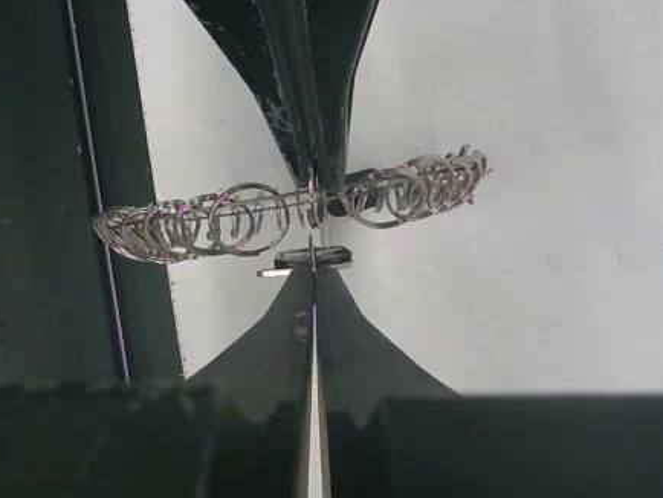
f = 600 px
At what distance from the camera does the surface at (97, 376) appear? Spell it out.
thirty-four centimetres
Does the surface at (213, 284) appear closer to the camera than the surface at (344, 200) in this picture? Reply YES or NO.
NO
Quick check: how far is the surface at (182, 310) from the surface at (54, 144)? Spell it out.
twelve centimetres
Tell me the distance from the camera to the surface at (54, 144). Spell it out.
thirty-four centimetres
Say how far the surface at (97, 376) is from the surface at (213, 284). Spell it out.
eight centimetres
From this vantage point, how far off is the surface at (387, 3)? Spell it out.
thirty-five centimetres
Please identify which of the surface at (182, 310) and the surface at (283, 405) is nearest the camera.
the surface at (283, 405)
